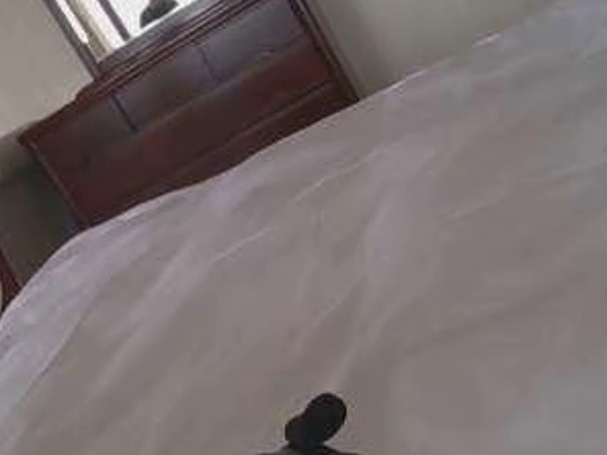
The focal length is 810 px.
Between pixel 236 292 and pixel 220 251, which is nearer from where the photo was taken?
pixel 236 292

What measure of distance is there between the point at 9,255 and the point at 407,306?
2618mm

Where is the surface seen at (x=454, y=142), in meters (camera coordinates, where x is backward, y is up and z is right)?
(-0.797, 0.082, 0.146)

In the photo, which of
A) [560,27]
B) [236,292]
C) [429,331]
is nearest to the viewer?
[429,331]

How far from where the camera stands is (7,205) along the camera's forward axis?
9.680 ft

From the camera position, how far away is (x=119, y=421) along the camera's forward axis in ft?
2.071

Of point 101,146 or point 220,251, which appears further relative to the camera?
point 101,146

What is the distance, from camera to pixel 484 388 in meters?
0.419

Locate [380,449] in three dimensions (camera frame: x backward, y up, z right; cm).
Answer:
(-41.8, -11.8, 4.0)

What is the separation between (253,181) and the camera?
116.1cm

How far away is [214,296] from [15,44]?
9.637 feet

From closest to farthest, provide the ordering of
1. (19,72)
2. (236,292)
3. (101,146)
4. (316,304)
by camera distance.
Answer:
(316,304) → (236,292) → (101,146) → (19,72)

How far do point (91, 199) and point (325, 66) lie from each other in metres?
1.013

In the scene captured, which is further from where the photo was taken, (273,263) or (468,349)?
(273,263)

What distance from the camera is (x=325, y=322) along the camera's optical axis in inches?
23.07

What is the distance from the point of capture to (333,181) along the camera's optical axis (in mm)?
940

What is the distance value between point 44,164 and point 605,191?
2.745 m

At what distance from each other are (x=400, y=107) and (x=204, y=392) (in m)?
0.684

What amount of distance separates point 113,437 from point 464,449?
32.0cm

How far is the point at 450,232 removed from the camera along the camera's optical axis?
60.0 cm

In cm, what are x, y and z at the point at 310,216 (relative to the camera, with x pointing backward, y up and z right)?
(-85.1, 1.1, 0.7)

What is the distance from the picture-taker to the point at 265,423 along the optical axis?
1.638 ft

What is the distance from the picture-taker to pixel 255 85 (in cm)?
288.2
